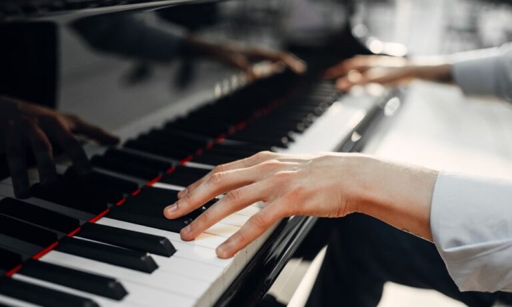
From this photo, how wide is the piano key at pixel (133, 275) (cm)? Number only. 2.0
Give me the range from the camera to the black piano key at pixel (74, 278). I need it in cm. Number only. 57.0
